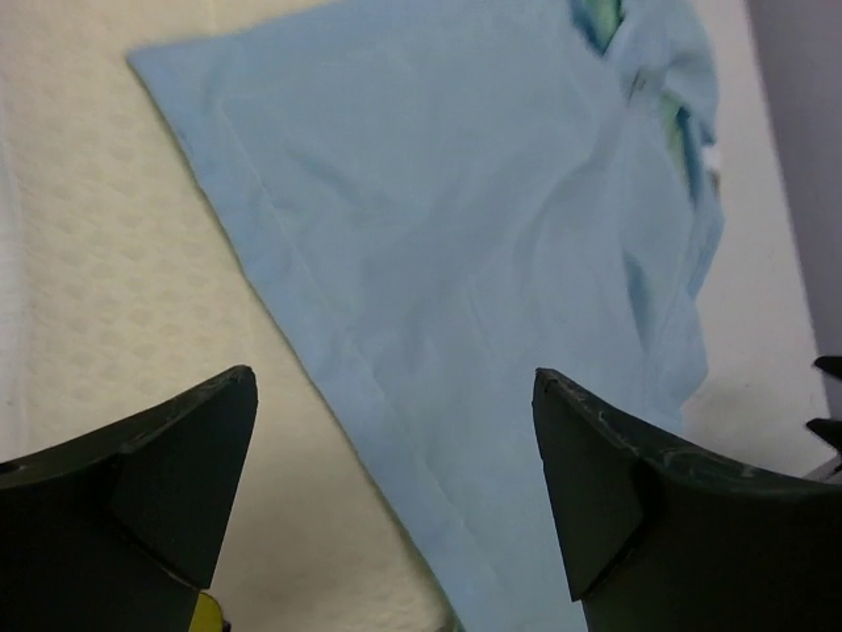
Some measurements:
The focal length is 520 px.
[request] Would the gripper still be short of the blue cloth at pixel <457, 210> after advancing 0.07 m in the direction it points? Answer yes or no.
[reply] yes
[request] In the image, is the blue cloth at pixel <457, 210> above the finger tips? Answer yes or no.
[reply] yes
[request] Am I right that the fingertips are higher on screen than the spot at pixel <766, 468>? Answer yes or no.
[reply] yes
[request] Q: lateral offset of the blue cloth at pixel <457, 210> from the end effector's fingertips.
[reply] 0.032 m to the right
